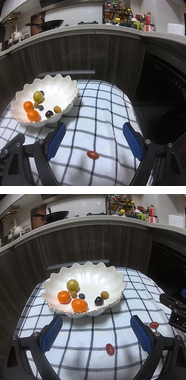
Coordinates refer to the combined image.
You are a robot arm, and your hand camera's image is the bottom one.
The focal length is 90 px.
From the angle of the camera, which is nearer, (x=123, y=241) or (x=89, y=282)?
(x=89, y=282)

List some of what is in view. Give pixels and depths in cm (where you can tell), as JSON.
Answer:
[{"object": "dark grape", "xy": [98, 301], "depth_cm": 26.1}, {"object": "wok", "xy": [57, 215]}, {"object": "spice rack", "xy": [120, 206]}, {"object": "blueberry", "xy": [82, 296], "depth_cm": 29.2}, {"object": "checked cloth", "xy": [83, 337], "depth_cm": 19.7}, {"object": "white scalloped bowl", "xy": [109, 278], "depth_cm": 35.1}]

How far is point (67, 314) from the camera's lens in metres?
0.193

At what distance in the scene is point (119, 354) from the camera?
149mm

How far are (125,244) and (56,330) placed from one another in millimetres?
765

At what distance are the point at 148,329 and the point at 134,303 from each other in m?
0.212

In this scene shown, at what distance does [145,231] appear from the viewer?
1.825 ft

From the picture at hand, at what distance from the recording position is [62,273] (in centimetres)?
36.6

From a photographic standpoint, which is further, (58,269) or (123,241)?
(58,269)

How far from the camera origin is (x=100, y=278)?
37.8 cm

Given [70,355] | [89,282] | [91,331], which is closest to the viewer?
[70,355]

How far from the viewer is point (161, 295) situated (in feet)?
0.392

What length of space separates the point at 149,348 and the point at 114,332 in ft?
0.532

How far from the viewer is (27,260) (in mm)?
668

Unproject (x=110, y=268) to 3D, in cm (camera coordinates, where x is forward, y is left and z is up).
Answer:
(35.3, -7.1, 7.5)

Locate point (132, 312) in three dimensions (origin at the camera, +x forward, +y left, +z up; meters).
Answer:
(0.243, -0.122, -0.076)

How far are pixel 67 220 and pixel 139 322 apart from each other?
72.0 centimetres

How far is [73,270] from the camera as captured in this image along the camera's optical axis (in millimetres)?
392
